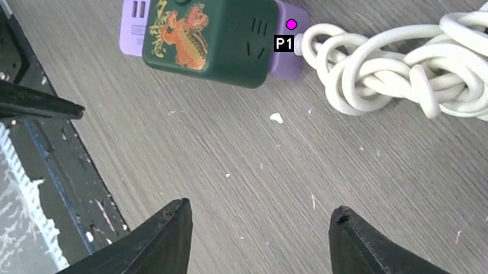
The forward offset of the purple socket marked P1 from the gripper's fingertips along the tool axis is 7 in.
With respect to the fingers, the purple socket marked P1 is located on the right.
